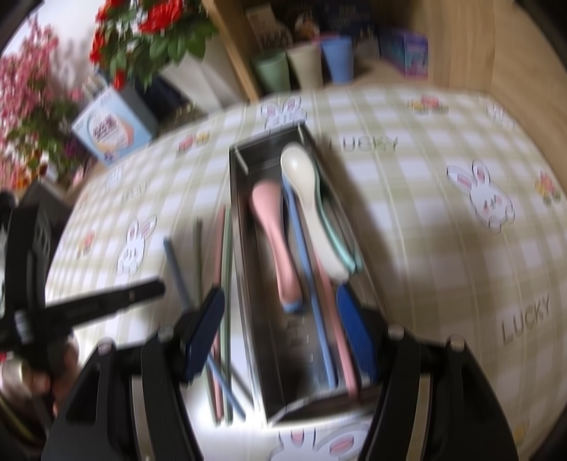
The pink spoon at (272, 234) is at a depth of 20.3 centimetres.
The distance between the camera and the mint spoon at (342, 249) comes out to 17.2 centimetres.
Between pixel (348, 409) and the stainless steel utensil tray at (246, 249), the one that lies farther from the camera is the stainless steel utensil tray at (246, 249).
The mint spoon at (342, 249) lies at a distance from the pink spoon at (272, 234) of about 6.6 centimetres.
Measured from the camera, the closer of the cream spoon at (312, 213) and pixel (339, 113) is the cream spoon at (312, 213).
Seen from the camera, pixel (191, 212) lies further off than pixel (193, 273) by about 5.2 centimetres.
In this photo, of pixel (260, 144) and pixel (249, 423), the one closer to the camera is pixel (249, 423).
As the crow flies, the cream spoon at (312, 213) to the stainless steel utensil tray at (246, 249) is 6.3 centimetres.
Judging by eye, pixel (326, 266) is 17.2 centimetres from the camera.
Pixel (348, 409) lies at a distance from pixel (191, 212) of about 27.5 centimetres.
